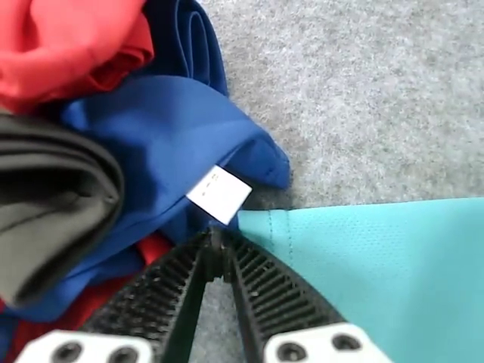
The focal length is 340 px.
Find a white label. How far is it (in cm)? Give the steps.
Position in the image: (218, 193)
Edge pixels: (200, 180), (239, 207)
Size in pixels = √((239 - 200)² + (207 - 180)²) = 47 px
True size ≈ 1.5 cm
Distance = focal length · true size / size in pixels = 340 · 1.5 / 47 = 10.9 cm
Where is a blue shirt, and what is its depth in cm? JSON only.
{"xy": [175, 136], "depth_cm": 11.4}
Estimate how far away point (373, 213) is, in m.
0.13
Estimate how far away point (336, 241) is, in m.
0.13
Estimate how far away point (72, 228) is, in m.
0.09
